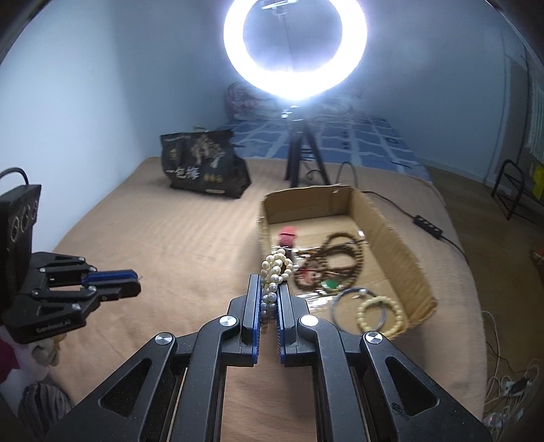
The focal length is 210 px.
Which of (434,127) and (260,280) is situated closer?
(260,280)

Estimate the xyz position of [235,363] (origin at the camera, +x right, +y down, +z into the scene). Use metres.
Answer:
(-0.012, 0.053, 0.068)

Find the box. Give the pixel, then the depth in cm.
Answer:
(405, 252), 22.6 cm

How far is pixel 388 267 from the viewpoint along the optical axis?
25.7 cm

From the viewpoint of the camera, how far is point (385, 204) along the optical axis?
39.9 centimetres

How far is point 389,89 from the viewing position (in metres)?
1.08

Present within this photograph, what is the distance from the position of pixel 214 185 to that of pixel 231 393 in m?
0.40

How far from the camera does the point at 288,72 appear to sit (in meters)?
0.29

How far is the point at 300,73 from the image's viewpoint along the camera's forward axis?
28.3cm

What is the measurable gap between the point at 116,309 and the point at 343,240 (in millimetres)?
387

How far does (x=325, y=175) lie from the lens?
0.43 metres

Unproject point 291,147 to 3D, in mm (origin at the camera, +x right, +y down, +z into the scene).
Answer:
(45, -149, 374)

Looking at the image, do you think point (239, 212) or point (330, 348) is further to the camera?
point (239, 212)

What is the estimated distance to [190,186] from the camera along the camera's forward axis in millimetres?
486

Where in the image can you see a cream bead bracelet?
(381,315)

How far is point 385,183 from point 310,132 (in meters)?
0.25

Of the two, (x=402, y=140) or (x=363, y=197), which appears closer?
(x=363, y=197)

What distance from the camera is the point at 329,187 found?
346mm

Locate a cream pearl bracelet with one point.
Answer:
(274, 269)

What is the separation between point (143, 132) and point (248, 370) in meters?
0.82

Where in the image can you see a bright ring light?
[296, 48]
